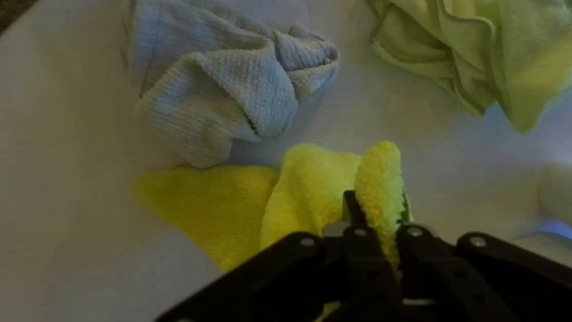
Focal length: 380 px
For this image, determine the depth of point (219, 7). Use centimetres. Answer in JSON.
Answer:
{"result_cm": 32.7}
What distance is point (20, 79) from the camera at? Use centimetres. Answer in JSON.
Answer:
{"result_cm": 36.9}
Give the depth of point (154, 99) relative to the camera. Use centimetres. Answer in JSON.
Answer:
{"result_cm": 31.8}
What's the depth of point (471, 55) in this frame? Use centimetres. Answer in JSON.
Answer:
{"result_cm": 32.9}
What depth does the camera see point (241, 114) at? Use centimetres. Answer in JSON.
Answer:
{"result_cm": 31.5}
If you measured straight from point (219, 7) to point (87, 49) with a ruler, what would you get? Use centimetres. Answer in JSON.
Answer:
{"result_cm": 13.7}
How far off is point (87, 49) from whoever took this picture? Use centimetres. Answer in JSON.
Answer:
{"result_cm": 36.3}
